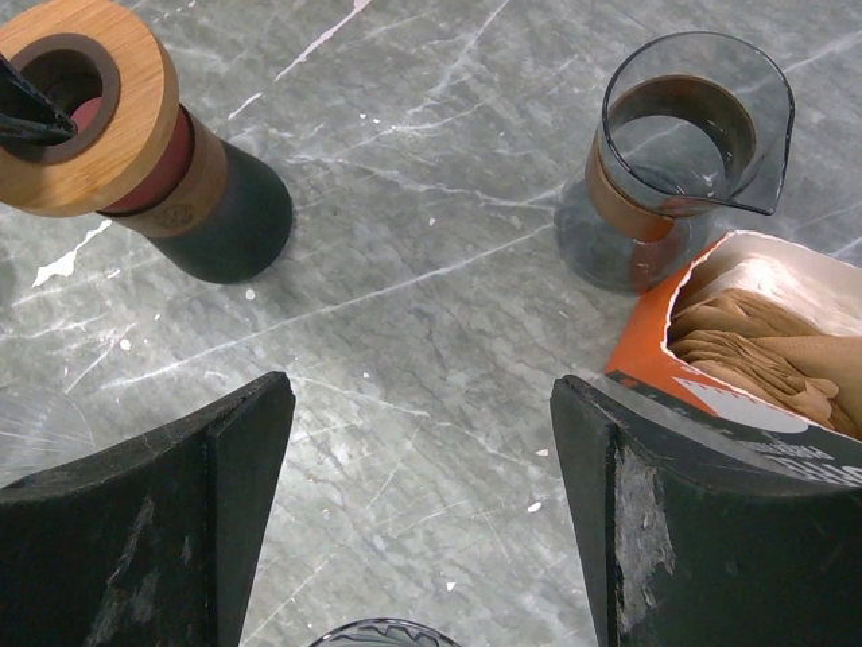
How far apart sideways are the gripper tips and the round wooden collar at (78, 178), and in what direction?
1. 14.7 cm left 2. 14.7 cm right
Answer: 1
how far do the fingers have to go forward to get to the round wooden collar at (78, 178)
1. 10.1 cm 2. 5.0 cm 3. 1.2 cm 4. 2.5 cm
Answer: 1
